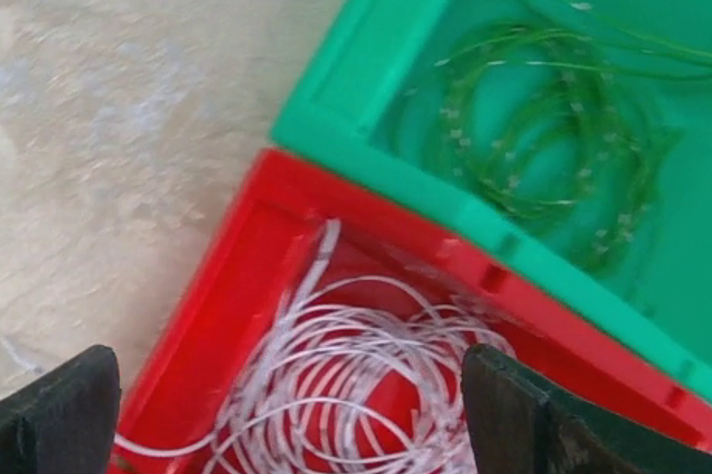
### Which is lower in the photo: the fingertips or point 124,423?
In the photo, point 124,423 appears lower than the fingertips.

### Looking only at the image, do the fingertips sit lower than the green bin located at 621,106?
Yes.

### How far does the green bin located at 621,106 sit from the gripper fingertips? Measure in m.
About 0.19 meters from the green bin located at 621,106.

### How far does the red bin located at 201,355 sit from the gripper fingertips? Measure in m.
About 0.05 meters from the red bin located at 201,355.

